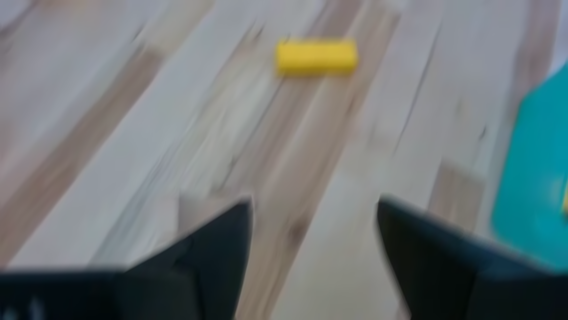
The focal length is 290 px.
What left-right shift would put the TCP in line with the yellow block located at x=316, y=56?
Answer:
1.6 cm right
